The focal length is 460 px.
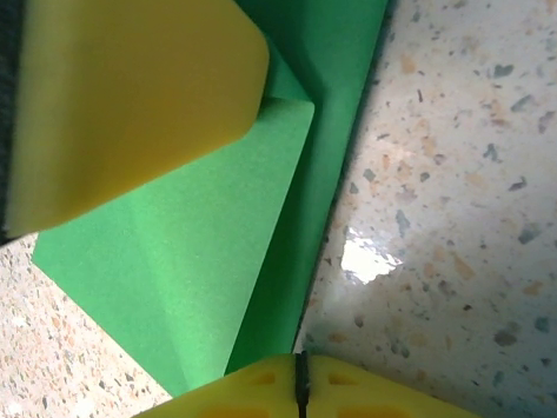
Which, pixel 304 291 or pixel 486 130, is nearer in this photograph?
pixel 486 130

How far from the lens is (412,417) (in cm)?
6.6

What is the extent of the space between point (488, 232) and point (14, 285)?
0.177 metres

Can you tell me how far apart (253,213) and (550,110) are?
54 millimetres

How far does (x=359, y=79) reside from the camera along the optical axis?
0.075m

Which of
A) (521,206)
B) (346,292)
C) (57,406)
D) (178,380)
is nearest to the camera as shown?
(521,206)

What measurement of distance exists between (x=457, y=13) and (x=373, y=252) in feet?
0.133

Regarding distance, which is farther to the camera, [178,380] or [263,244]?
[178,380]

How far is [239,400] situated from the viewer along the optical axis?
2.80 inches

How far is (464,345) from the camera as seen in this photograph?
73mm

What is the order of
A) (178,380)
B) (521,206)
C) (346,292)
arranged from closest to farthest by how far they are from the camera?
(521,206) < (346,292) < (178,380)

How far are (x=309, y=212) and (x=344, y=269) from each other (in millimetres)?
12

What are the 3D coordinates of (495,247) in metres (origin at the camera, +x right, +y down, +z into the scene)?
(0.033, 0.006, 0.068)

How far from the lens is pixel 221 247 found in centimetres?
10.0

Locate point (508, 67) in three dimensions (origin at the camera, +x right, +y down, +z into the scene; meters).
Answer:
(0.032, -0.020, 0.063)

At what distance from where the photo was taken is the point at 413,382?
0.262 ft

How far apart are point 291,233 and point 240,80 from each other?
0.034 meters

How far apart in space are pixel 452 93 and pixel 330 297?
4.3 centimetres

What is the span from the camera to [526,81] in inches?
2.44

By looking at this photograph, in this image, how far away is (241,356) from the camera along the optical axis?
0.337 feet

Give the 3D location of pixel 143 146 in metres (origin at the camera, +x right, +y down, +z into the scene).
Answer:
(-0.015, -0.007, 0.052)

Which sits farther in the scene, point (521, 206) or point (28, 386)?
point (28, 386)

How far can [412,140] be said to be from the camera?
74mm
